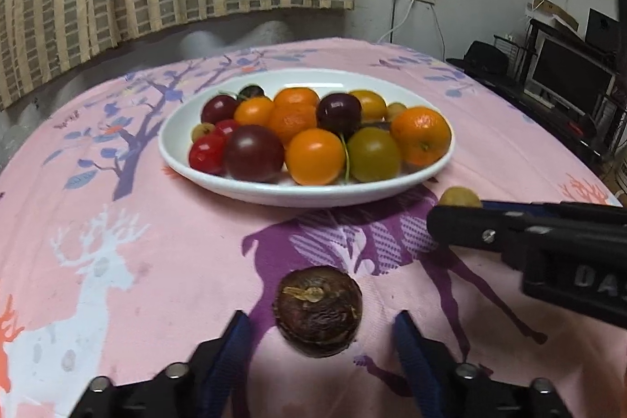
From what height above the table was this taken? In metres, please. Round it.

0.13 m

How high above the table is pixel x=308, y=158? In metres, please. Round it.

0.03 m

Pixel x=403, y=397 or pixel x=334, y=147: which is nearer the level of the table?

Pixel x=403, y=397

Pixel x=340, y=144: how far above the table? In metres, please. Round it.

0.03 m

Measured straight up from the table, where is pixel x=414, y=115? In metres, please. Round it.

0.05 m

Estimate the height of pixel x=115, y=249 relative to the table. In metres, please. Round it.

0.00 m

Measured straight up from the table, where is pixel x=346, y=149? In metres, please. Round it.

0.03 m

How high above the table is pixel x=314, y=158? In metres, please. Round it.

0.03 m

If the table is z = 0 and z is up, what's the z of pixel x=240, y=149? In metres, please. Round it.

0.04 m

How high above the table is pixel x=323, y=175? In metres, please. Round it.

0.02 m

